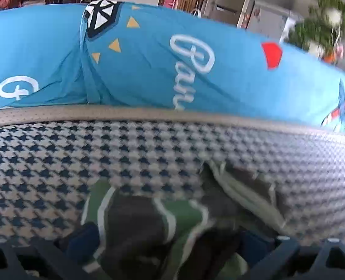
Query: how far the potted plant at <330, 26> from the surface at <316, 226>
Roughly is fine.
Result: Straight line: 171 centimeters.
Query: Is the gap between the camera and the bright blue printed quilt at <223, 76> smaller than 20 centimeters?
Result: Nope.
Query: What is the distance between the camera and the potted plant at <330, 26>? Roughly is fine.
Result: 127 centimeters, roughly.
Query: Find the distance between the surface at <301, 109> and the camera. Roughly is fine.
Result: About 49 centimeters from the camera.
